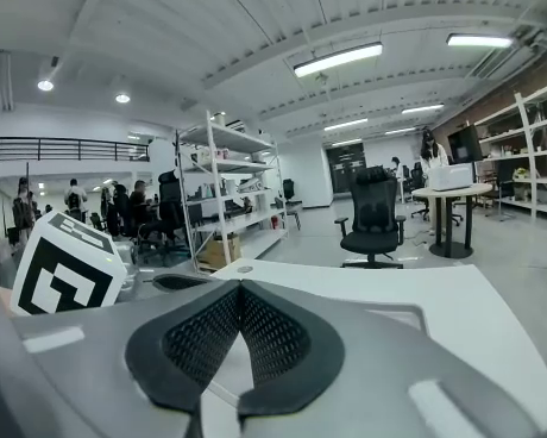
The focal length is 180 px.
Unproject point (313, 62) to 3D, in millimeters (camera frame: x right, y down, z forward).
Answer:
(421, -1419, 1307)

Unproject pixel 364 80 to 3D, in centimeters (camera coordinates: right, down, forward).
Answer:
(143.2, -199.2, 212.4)

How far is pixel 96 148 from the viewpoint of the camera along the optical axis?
335.4 cm

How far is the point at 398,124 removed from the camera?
3581 mm

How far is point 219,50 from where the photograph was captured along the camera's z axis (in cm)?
120.7

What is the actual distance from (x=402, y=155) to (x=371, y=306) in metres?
4.83

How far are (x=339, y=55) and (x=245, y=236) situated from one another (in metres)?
2.30

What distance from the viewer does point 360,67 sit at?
177.8 cm

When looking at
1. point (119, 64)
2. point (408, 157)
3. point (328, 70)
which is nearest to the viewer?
point (119, 64)

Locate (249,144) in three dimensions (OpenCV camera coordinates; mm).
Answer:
(-286, -913, 2069)

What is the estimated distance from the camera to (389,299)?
0.24 metres

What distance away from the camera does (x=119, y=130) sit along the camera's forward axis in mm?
3837

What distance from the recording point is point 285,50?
1225 millimetres

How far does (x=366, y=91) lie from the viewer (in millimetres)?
2218

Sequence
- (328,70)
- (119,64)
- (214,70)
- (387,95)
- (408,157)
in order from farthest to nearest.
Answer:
(408,157) → (387,95) → (328,70) → (214,70) → (119,64)

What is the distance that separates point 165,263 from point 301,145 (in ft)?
12.02

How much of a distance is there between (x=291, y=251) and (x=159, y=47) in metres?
2.46

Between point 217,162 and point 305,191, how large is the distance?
123.52 inches

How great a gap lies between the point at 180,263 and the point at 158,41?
2070 mm

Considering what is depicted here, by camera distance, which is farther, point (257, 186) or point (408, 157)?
point (408, 157)

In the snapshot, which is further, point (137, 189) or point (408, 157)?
point (408, 157)

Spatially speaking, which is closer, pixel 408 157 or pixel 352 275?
pixel 352 275

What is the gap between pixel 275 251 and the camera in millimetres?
2124
